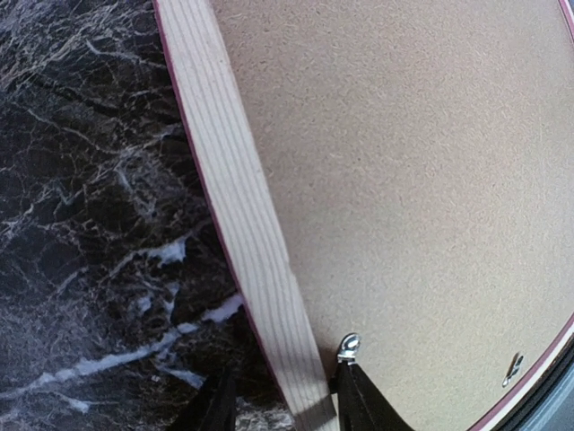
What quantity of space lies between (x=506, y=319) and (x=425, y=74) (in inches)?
5.13

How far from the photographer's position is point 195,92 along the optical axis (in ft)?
0.25

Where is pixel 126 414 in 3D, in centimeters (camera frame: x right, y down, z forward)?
(-5.5, 7.2, 8.7)

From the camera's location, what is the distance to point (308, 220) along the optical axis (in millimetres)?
92

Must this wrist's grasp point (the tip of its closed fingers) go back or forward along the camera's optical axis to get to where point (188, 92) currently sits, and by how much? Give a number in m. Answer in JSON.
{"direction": "back", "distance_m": 0.017}

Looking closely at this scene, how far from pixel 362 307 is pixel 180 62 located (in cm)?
9.5

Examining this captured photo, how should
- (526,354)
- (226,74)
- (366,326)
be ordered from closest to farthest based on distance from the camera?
(226,74) → (366,326) → (526,354)

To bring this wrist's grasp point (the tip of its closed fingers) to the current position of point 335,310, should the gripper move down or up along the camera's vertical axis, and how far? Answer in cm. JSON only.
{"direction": "up", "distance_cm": 2.4}

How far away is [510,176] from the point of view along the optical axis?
0.390 ft

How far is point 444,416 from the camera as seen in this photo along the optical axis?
0.12m

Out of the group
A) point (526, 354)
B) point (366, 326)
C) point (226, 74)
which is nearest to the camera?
point (226, 74)

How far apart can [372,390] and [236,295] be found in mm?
50

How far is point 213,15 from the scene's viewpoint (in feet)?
0.25

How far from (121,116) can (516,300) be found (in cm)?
19.8

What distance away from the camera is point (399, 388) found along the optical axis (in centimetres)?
10.8

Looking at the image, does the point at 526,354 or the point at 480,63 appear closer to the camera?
the point at 480,63

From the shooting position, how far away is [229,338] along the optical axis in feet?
0.32

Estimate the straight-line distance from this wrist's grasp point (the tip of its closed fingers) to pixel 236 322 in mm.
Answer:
26

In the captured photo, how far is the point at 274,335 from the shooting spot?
0.09 meters

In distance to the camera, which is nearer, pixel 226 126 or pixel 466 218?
pixel 226 126

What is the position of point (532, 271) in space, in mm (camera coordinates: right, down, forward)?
(145, 31, 133)

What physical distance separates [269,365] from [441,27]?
0.15 meters

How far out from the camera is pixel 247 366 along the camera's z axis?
9.9 cm

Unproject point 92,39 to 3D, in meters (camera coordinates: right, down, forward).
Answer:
(-0.059, -0.056, 0.074)

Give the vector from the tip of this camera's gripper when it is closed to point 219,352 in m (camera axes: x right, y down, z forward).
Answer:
(-0.023, -0.008, 0.003)

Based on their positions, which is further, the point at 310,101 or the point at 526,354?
the point at 526,354

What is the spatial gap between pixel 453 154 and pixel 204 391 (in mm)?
119
